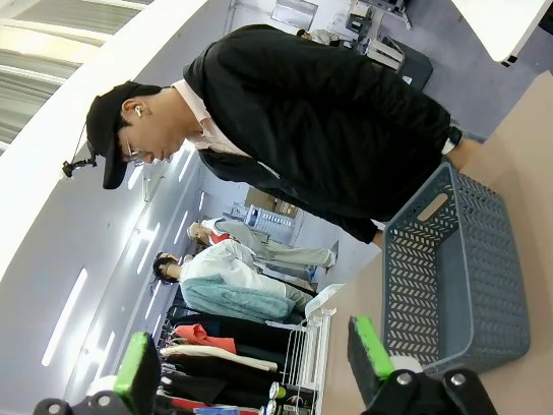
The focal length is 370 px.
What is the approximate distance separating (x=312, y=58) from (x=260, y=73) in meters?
0.103

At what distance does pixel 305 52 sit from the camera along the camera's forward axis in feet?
2.181

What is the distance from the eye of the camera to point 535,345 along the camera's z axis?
389mm

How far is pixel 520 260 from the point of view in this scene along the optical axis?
471mm

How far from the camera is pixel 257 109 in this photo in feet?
2.308

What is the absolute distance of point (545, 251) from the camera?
427mm

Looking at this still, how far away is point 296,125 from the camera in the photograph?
0.712 meters

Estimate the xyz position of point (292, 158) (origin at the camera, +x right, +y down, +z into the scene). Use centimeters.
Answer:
(3.2, -9.9, 74.0)

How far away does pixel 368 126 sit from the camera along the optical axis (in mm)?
721

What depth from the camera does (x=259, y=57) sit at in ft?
2.190

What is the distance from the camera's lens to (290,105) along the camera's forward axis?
704 millimetres

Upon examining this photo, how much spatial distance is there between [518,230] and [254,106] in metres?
0.524

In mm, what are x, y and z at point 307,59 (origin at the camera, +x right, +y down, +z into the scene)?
(61, -279, 663)

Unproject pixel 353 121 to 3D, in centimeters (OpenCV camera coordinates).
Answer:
(15.4, -17.1, 71.8)

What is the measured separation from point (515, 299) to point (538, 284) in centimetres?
4.3
